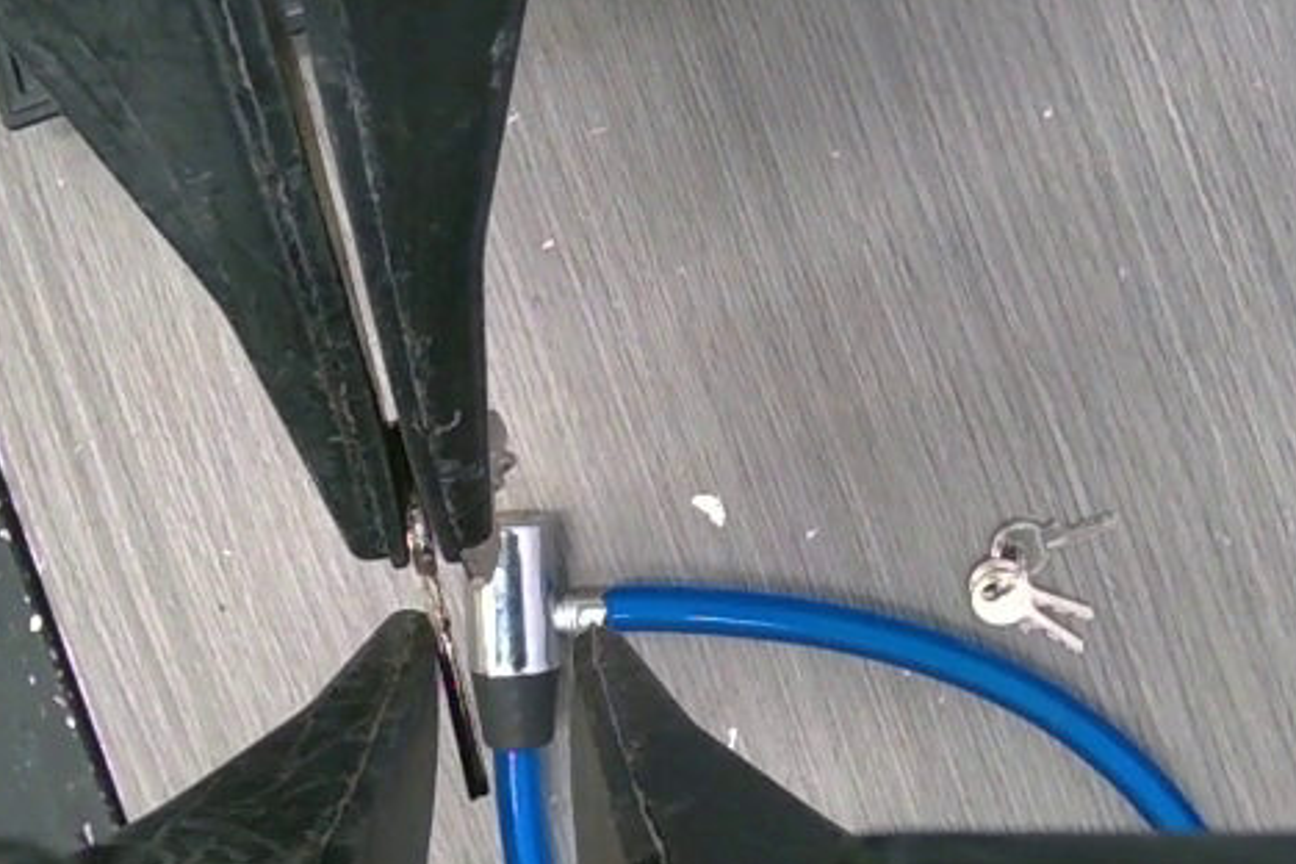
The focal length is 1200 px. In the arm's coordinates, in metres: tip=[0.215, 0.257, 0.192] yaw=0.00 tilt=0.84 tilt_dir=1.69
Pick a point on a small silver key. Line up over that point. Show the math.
Small silver key: pixel (1020, 602)
Spot straight below the gripper: (598, 538)
Error right in the picture: about 0.111 m
Error up in the picture: about -0.014 m
Picture right, in the arm's axes = (cos(yaw), sin(yaw)) = (cos(0.00), sin(0.00)) = (1.000, 0.000)
Picture up, in the arm's axes = (-sin(yaw), cos(yaw)) = (0.000, 1.000)
Move = error right * picture right + error up * picture up = 0.111 * (1.000, 0.000) + (-0.014) * (0.000, 1.000) = (0.111, -0.014) m
Goal = tip + move = (0.215, 0.257) + (0.111, -0.014) = (0.326, 0.243) m
Length of the move = sqrt(0.111^2 + (-0.014)^2) = 0.112 m
Lined up before the move (within 0.02 m)? 0.112 >= 0.02, so no
